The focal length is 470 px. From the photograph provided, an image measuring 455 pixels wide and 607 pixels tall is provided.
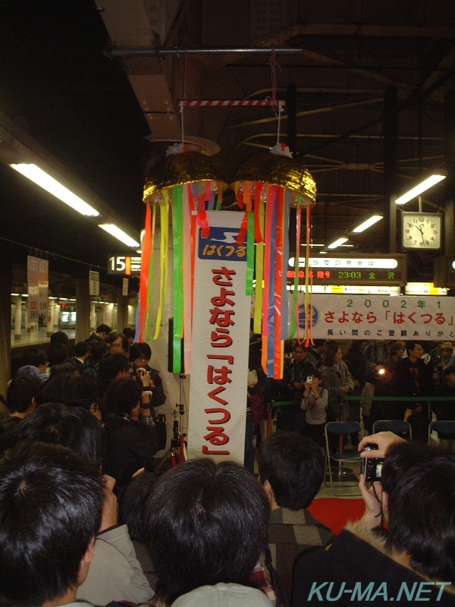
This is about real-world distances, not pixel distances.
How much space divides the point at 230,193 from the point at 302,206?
581 cm

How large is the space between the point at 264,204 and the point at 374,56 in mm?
4448

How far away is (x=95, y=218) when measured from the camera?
5.83m

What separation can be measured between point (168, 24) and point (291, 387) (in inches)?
193

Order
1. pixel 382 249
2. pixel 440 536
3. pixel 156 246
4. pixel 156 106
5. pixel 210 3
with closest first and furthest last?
pixel 440 536 → pixel 156 106 → pixel 210 3 → pixel 156 246 → pixel 382 249

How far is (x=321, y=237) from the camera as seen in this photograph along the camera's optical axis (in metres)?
18.1

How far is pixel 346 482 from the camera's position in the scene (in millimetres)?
6191

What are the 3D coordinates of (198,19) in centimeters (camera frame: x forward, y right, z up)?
(536, -33, 321)

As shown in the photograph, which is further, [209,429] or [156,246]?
[156,246]

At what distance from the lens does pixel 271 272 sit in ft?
10.9

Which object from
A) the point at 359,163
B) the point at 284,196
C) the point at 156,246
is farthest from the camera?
the point at 359,163

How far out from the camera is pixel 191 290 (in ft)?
11.5

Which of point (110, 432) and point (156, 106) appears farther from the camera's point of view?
point (156, 106)

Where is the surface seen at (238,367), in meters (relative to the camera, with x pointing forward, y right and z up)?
(3.33, 0.08, -0.45)

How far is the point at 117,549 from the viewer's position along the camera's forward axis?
1.70 meters

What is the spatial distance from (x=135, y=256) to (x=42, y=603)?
771 cm

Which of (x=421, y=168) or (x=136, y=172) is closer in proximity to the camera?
(x=421, y=168)

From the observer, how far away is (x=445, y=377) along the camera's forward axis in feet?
23.4

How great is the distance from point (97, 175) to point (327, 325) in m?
3.70

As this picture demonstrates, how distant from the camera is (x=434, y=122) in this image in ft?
28.0

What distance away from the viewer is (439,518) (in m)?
1.34

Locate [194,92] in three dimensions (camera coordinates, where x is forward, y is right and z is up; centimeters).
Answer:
(559, -39, 248)

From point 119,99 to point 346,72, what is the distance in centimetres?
342
